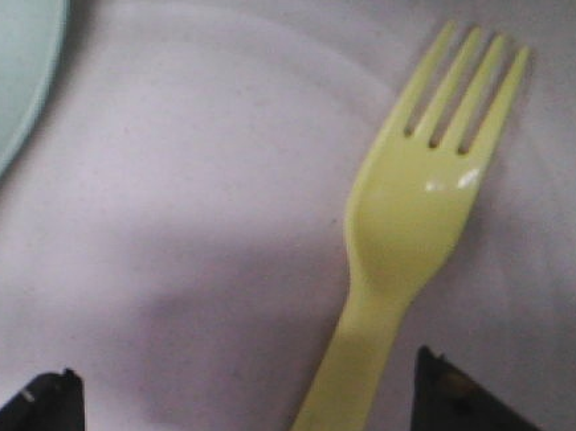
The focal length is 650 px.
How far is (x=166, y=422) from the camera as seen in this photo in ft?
0.506

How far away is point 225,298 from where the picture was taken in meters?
0.153

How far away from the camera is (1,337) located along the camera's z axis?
0.492ft

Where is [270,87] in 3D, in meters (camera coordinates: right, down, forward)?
(-0.004, -0.029, 0.150)

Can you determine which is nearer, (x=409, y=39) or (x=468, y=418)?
(x=468, y=418)

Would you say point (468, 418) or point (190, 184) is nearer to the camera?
point (468, 418)

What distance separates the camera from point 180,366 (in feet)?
0.504

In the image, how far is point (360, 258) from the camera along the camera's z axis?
0.146 meters

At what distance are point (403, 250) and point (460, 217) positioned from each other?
1.4 cm

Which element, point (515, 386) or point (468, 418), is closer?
point (468, 418)

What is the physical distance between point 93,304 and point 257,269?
40 mm

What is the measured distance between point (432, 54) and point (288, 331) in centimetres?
6.9

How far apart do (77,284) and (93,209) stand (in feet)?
0.060

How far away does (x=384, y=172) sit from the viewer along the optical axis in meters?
0.147

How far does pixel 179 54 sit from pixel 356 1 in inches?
1.60

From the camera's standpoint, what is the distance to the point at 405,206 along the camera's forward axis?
0.147m

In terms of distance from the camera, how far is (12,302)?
15.0cm

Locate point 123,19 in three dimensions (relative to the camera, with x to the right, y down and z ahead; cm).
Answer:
(-3.7, -4.4, 14.7)

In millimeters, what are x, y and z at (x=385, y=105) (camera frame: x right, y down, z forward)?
(22, -25, 150)

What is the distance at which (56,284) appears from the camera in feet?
0.492

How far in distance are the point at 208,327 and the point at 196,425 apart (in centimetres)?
2.4
